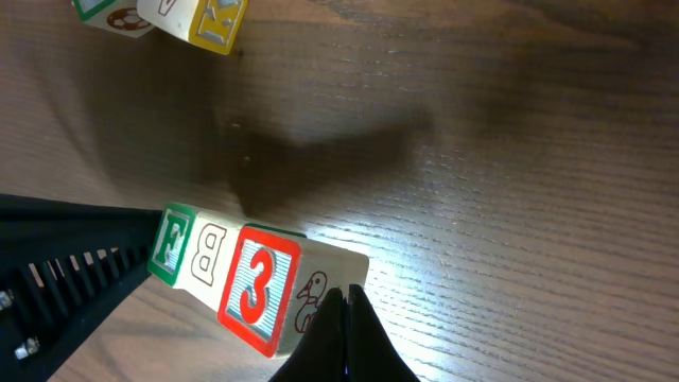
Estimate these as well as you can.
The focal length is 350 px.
How far do the arm's fingertips sit from the green-faced cube seen at x=111, y=15?
A) 17.2 centimetres
B) 31.4 centimetres
C) 57.5 centimetres
Answer: A
The gripper needs to line up with the pale block seen at x=202, y=21; what side-to-side move does that take?
A) 5.8 centimetres right
B) 5.8 centimetres left
Answer: B
How far must you still advance to be level with the pale block seen at x=202, y=21?
A) 9.0 centimetres
B) 13.5 centimetres
C) 20.2 centimetres
Answer: A
In the wrist cam, what up/down offset separates the end effector's pointing axis from the pale block seen at x=202, y=21?
A) 7.6 centimetres down
B) 7.6 centimetres up
Answer: B
